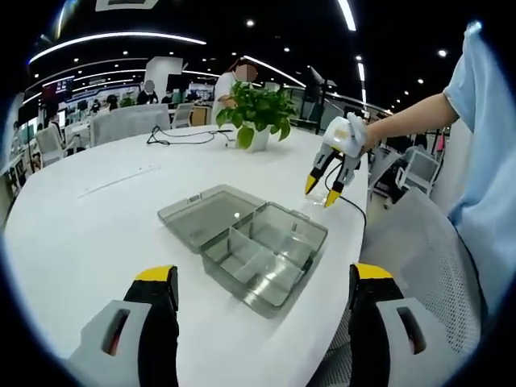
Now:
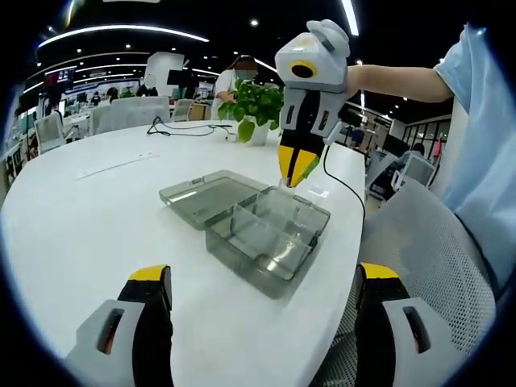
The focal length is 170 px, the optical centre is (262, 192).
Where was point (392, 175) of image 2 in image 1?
[396, 172]
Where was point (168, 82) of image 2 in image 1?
[168, 87]
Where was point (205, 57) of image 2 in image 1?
[203, 60]
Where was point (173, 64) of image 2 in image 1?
[172, 68]
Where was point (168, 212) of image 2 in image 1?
[166, 233]
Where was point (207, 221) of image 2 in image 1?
[202, 246]
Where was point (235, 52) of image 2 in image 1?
[234, 53]
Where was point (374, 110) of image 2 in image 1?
[376, 105]
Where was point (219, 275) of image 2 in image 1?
[216, 296]
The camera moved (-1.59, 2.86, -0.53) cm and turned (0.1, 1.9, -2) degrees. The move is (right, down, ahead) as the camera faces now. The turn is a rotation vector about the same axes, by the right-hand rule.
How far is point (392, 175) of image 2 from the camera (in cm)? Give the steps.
In image 1: (396, 172)
Lens distortion: too large to triangulate
Estimated depth ≈ 215.6 cm
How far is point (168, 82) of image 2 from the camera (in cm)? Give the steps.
In image 1: (168, 87)
Lens distortion: too large to triangulate
Estimated depth ≈ 260.7 cm
